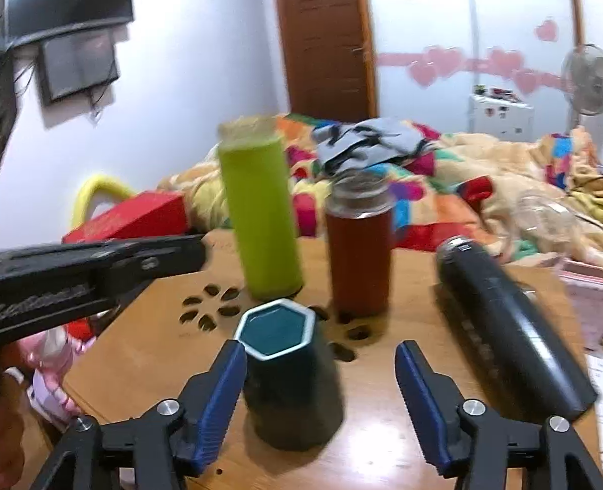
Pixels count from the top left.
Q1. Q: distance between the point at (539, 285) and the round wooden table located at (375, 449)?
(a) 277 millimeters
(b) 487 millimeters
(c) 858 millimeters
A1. (a)

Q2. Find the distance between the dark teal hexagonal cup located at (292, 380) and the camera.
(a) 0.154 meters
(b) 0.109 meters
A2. (a)

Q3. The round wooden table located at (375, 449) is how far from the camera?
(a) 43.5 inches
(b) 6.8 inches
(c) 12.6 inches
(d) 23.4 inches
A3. (b)

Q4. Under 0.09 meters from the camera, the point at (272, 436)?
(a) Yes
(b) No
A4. (b)

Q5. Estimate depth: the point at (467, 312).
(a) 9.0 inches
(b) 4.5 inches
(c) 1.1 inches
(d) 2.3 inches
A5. (a)

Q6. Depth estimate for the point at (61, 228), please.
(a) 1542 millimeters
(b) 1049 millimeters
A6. (b)

